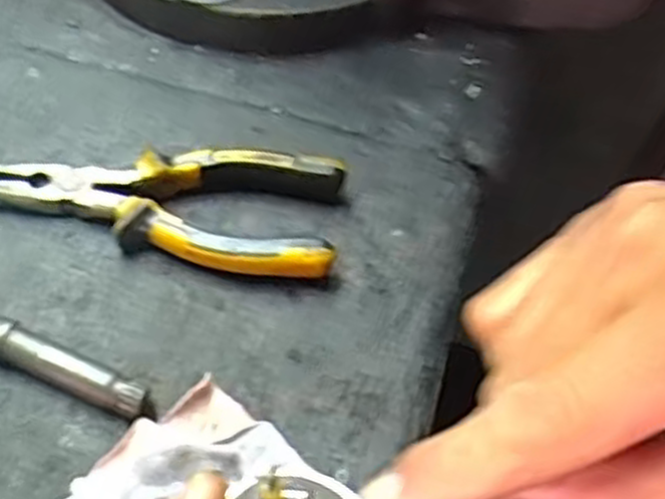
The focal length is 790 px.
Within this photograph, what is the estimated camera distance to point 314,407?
0.332 m

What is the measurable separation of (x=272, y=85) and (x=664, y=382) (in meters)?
0.309

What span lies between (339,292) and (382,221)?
0.158ft

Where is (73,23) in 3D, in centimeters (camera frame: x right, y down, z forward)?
(-15.8, -13.9, 46.5)

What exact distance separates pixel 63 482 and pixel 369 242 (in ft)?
0.585

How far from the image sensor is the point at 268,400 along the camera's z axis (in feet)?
1.088

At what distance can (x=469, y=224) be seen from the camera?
40.7 cm

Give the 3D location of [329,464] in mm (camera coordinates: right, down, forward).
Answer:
(-2, 85, 318)

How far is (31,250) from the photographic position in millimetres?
358

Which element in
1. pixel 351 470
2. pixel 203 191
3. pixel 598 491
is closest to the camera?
pixel 598 491

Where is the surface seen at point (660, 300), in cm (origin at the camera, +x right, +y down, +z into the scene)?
(6.7, 1.1, 18.1)

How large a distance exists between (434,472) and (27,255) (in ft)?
0.778

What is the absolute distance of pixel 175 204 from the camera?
38.8cm

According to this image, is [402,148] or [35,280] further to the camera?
[402,148]

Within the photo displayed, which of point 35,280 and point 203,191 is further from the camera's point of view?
point 203,191

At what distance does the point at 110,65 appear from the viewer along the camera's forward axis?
44.6 centimetres

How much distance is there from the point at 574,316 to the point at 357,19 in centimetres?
29.8

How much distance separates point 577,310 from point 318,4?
0.975 ft

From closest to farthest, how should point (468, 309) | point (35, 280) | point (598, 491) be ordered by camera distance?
point (598, 491) < point (468, 309) < point (35, 280)

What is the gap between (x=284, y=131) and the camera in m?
0.425

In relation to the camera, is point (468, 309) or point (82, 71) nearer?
point (468, 309)

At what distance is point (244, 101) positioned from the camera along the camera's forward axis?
1.436ft

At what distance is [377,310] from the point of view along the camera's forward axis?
36.3 cm
